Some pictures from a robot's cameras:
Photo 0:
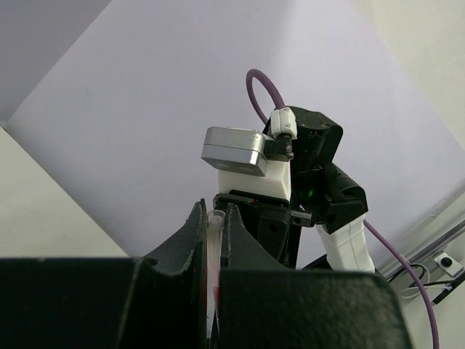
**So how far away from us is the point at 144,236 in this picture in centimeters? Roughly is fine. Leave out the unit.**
82

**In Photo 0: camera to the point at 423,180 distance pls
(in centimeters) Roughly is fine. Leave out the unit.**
75

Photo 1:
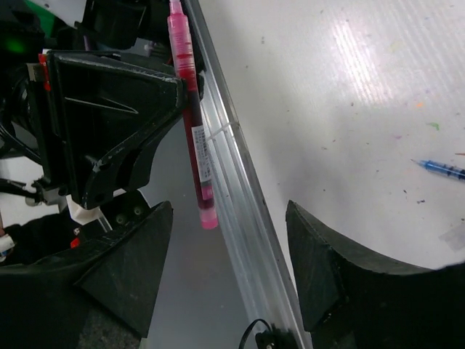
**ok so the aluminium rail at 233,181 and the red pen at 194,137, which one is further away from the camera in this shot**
aluminium rail

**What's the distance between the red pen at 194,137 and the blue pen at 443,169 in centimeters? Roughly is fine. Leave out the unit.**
22

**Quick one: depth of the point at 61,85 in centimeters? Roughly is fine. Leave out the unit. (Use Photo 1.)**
16

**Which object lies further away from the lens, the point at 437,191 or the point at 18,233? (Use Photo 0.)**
point at 437,191

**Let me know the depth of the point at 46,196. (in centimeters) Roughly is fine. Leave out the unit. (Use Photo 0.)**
69

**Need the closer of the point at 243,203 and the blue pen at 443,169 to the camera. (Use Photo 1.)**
blue pen at 443,169

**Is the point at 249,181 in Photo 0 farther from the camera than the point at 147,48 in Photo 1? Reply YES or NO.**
NO.

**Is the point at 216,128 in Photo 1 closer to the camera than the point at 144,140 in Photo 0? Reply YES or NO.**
YES.

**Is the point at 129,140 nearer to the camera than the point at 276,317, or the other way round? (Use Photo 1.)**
point at 129,140

